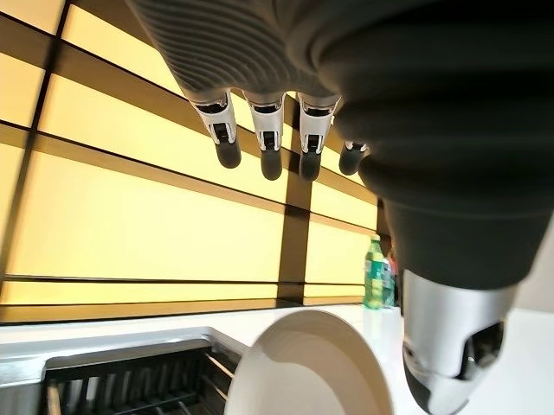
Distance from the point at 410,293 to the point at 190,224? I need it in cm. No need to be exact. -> 62
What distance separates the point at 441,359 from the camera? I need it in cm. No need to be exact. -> 9
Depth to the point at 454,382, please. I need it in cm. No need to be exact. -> 9
